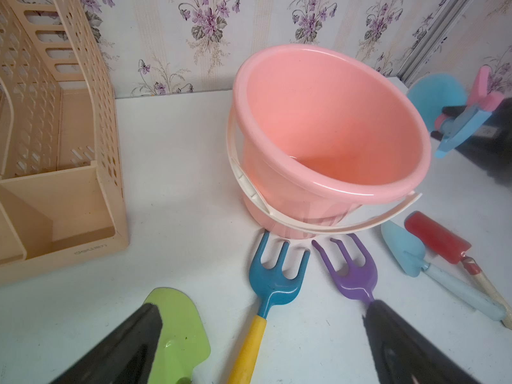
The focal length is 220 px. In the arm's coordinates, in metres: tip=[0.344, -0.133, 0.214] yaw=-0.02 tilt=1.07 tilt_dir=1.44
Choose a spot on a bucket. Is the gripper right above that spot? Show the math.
Bucket: at (337, 141)
Spot straight below the gripper: (231, 331)
Error right in the image ≈ 0.144 m
Error up in the image ≈ 0.243 m
Image right, in the arm's axes = (cos(yaw), sin(yaw)) = (cos(-0.02), sin(-0.02)) = (1.000, -0.020)
Image up, in the arm's axes = (-sin(yaw), cos(yaw)) = (0.020, 1.000)
Move = error right × image right + error up × image up = 0.144 × (1.000, -0.020) + 0.243 × (0.020, 1.000) = (0.149, 0.240) m
Goal = tip + move = (0.344, -0.133) + (0.149, 0.240) = (0.493, 0.107) m
Distance to move = √(0.149² + 0.240²) = 0.282 m
Lined up (within 0.02 m)? 0.282 ≥ 0.02, so no
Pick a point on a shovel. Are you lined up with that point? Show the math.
Shovel: at (407, 248)
Spot straight below the gripper: (231, 331)
Error right in the image ≈ 0.292 m
Error up in the image ≈ 0.115 m
Image right, in the arm's axes = (cos(yaw), sin(yaw)) = (cos(-0.02), sin(-0.02)) = (1.000, -0.020)
Image up, in the arm's axes = (-sin(yaw), cos(yaw)) = (0.020, 1.000)
Move = error right × image right + error up × image up = 0.292 × (1.000, -0.020) + 0.115 × (0.020, 1.000) = (0.294, 0.109) m
Goal = tip + move = (0.344, -0.133) + (0.294, 0.109) = (0.638, -0.024) m
Distance to move = √(0.294² + 0.109²) = 0.314 m
Lined up (within 0.02 m)? 0.314 ≥ 0.02, so no
